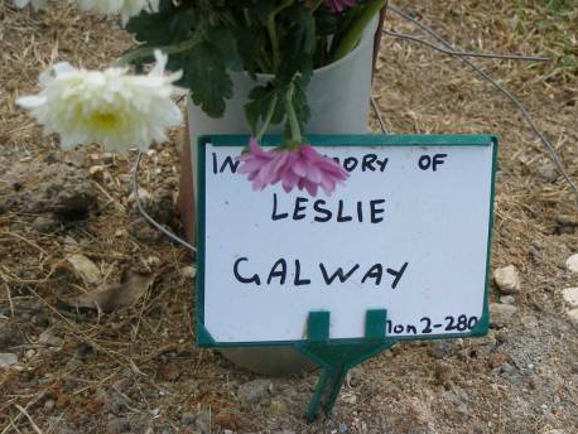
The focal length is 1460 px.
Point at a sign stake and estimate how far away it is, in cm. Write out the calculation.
Position in the image: (340, 355)
Opposite edges: (306, 418), (374, 309)
Size in pixels = sqrt((374 - 306)**2 + (418 - 309)**2) = 128 px
Actual size ~ 6.7 cm
Depth = focal length * actual size / size in pixels = 1460 * 6.7 / 128 = 76.4 cm
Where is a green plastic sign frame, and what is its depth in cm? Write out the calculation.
Position in the image: (317, 318)
Opposite edges: (271, 346), (466, 134)
Size in pixels = sqrt((466 - 271)**2 + (346 - 134)**2) = 288 px
Actual size ~ 15.0 cm
Depth = focal length * actual size / size in pixels = 1460 * 15.0 / 288 = 76.0 cm
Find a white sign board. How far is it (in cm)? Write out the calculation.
Position in the image: (348, 242)
Opposite edges: (200, 265), (490, 220)
Size in pixels = sqrt((490 - 200)**2 + (265 - 220)**2) = 293 px
Actual size ~ 15.0 cm
Depth = focal length * actual size / size in pixels = 1460 * 15.0 / 293 = 74.7 cm
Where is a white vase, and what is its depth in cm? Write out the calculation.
Position in the image: (327, 116)
Opposite edges: (246, 366), (375, 18)
Size in pixels = sqrt((375 - 246)**2 + (366 - 18)**2) = 371 px
Actual size ~ 19.4 cm
Depth = focal length * actual size / size in pixels = 1460 * 19.4 / 371 = 76.3 cm
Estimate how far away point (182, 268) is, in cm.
90.8
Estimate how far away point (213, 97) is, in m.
0.67
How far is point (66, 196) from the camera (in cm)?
91.3
